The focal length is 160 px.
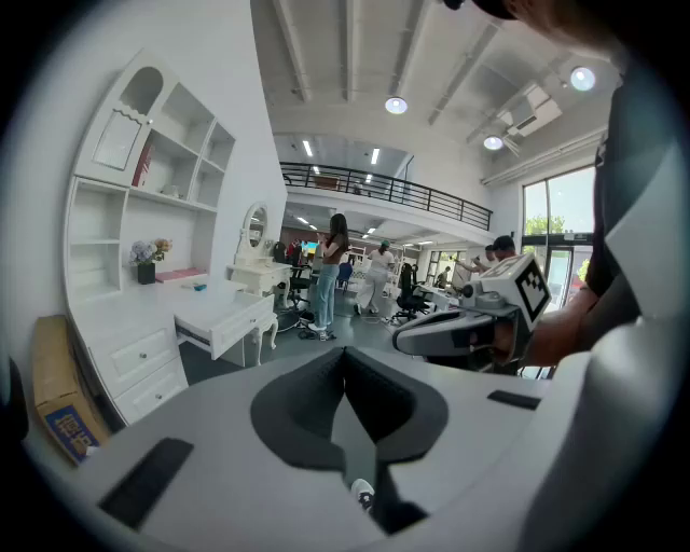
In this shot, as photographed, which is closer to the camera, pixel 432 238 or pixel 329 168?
pixel 329 168

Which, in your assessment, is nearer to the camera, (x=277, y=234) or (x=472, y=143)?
(x=277, y=234)

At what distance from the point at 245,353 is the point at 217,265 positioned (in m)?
0.929

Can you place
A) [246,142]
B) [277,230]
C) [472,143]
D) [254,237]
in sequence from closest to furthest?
1. [246,142]
2. [254,237]
3. [277,230]
4. [472,143]

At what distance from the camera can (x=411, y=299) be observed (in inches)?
116.53

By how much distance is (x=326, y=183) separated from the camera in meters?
4.573

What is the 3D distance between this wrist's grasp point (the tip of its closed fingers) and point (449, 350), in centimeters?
9.9

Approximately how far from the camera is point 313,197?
4422mm

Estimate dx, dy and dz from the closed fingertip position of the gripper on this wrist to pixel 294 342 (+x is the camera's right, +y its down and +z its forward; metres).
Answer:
(-0.563, 0.759, 1.654)

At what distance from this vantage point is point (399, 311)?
3480 millimetres

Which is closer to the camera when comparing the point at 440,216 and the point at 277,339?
the point at 277,339

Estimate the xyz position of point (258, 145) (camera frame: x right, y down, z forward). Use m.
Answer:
(-1.025, -1.559, 1.537)

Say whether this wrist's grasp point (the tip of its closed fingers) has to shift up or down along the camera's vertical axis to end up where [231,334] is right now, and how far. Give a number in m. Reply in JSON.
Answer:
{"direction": "down", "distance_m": 0.232}

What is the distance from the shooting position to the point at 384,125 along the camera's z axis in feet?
12.688

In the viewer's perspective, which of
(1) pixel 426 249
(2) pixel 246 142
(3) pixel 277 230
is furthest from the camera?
(1) pixel 426 249

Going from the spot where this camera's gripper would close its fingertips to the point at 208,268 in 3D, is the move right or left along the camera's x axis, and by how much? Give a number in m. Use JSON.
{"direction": "left", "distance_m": 1.093}

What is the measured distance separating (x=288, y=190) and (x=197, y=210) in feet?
12.625

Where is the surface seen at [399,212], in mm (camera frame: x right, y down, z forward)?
(1648, -1738, 4396)

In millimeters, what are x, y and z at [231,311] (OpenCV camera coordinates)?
(-705, 244, 898)

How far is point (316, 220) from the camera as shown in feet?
19.171

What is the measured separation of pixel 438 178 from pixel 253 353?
6.275 metres

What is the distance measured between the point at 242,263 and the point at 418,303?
9.831 feet

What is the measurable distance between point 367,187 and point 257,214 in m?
3.637

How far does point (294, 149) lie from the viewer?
4.528 meters

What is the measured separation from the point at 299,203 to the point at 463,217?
17.175ft

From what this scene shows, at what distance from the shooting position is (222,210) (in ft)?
4.426

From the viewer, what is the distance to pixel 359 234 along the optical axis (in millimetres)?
6379
